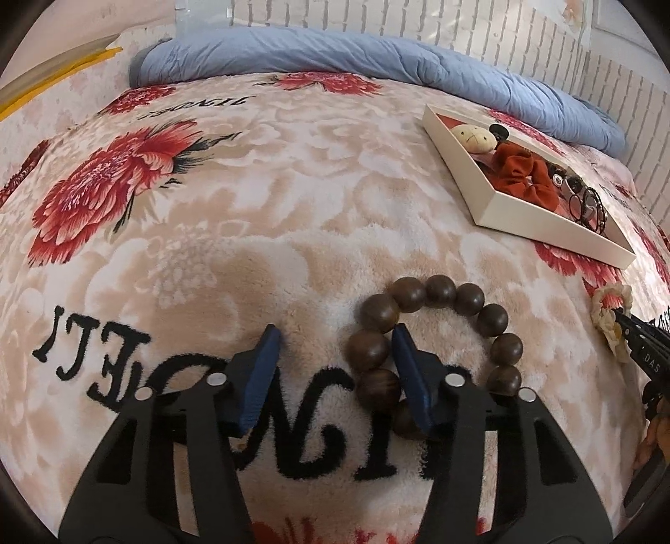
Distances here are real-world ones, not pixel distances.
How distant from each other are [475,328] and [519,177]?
17.9 cm

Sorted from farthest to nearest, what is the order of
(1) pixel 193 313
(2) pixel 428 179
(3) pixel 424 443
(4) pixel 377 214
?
(2) pixel 428 179, (4) pixel 377 214, (1) pixel 193 313, (3) pixel 424 443

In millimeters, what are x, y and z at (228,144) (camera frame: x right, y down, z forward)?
(-113, -129, 235)

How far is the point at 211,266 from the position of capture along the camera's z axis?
5.39 inches

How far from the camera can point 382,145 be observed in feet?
0.833

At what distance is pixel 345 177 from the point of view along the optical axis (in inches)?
8.01

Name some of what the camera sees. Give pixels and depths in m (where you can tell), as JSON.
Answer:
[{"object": "blanket", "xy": [209, 209], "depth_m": 0.166}, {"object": "wooden bead bracelet", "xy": [435, 339]}]

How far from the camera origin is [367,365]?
0.105m

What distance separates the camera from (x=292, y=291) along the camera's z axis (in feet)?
0.433

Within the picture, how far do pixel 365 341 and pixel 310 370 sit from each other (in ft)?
0.090

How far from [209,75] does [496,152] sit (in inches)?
30.83

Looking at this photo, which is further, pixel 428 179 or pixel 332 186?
pixel 428 179

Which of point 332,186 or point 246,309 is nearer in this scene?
point 246,309

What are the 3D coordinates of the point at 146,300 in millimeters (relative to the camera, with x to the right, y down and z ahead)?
(-107, 19, 118)

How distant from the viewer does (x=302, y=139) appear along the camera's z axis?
9.78 inches

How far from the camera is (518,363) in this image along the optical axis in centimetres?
11.6

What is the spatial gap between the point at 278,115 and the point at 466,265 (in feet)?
0.975

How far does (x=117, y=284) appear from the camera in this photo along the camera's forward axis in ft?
0.394
